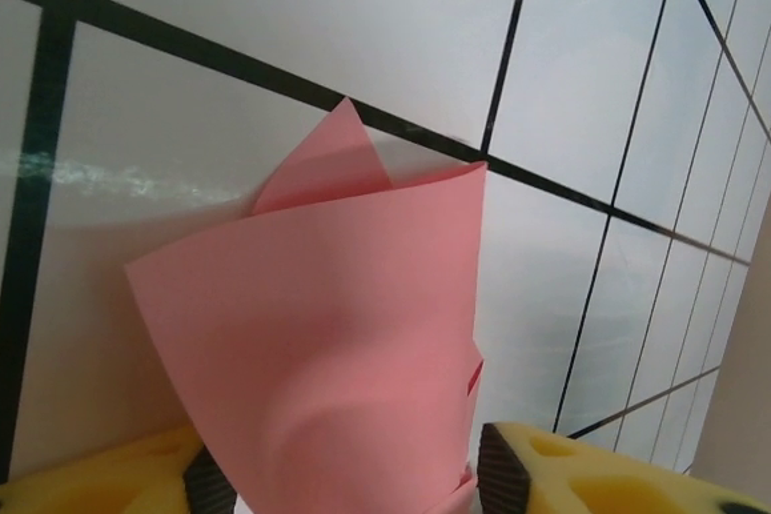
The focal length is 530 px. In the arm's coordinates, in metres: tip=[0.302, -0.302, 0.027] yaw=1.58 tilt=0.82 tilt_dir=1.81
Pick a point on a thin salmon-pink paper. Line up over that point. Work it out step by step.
Thin salmon-pink paper: at (309, 322)
Going straight down, the gripper lands at: (316, 419)
Error right in the image: about 0.000 m
Error up in the image: about 0.020 m
Image right, in the arm's axes = (cos(yaw), sin(yaw)) = (cos(1.58), sin(1.58)) = (-0.009, 1.000)
Image up, in the arm's axes = (-sin(yaw), cos(yaw)) = (-1.000, -0.009)
Move = error right * image right + error up * image up = 0.000 * (-0.009, 1.000) + 0.020 * (-1.000, -0.009) = (-0.020, 0.000) m
Goal = tip + move = (0.302, -0.302) + (-0.020, 0.000) = (0.282, -0.302) m
Distance to move = sqrt((-0.020)^2 + 0.000^2) = 0.02000 m
Lined up already (within 0.02 m)? 0.02000 >= 0.02, so no
